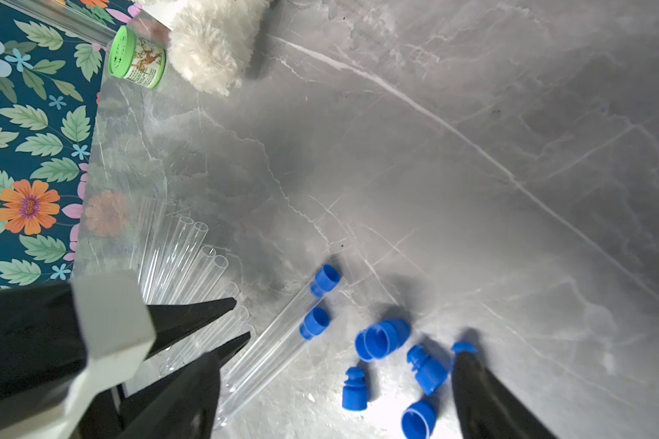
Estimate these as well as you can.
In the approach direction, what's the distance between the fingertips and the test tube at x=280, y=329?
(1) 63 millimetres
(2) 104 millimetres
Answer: 2
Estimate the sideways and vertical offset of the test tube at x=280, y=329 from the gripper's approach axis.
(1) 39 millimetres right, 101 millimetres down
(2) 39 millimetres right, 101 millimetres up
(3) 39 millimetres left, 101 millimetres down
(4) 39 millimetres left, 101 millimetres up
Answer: 3
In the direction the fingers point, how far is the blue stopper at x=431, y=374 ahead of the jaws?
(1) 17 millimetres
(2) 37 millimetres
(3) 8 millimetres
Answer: 2
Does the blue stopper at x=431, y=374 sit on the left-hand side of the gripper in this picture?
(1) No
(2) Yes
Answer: 1
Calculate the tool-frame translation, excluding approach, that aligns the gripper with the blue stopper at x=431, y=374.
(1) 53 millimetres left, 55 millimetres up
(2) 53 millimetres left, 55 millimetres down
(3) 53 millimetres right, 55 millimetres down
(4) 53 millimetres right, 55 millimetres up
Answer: 3
